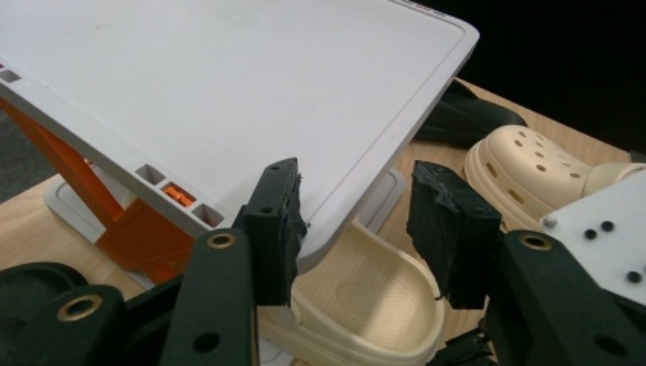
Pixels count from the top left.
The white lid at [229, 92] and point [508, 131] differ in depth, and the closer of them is the white lid at [229, 92].
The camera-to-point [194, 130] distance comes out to 13.5 cm.
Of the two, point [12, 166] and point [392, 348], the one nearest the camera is point [392, 348].
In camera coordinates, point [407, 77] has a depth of 18.5 cm.
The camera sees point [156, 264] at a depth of 17.8 cm.
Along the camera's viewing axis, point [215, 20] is 19.9 cm out.
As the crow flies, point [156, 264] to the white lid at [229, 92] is 10.1 cm.
